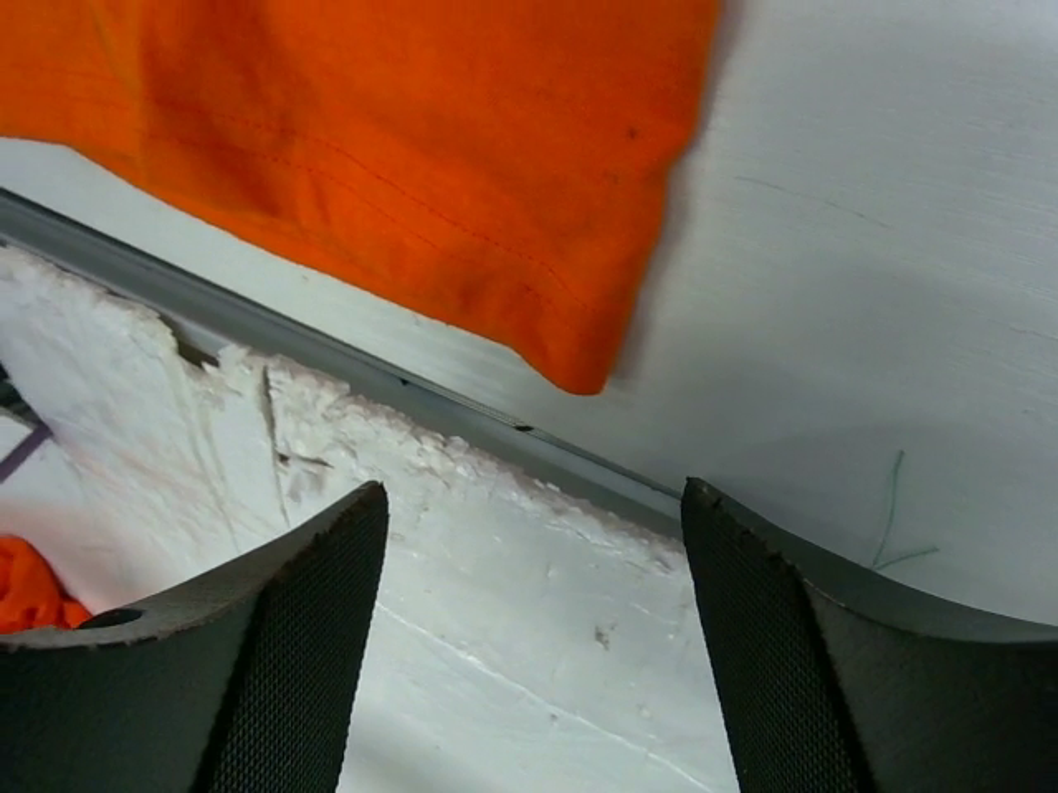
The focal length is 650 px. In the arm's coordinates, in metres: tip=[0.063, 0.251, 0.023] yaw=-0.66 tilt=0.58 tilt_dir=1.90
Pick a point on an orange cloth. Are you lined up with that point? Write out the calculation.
Orange cloth: at (465, 157)
Spot straight below the gripper: (567, 449)
Offset right in the picture ≈ -0.017 m
Offset up in the picture ≈ 0.069 m
Picture right, in the arm's axes = (cos(yaw), sin(yaw)) = (cos(-0.66), sin(-0.66)) = (0.790, -0.613)
Picture up, in the arm's axes = (-sin(yaw), cos(yaw)) = (0.613, 0.790)
Move = offset right × picture right + offset up × picture up = -0.017 × (0.790, -0.613) + 0.069 × (0.613, 0.790) = (0.029, 0.065) m
New position = tip + move = (0.063, 0.251) + (0.029, 0.065) = (0.092, 0.316) m
Distance to move = √(0.029² + 0.065²) = 0.071 m
Lined up (within 0.02 m)? 0.071 ≥ 0.02, so no
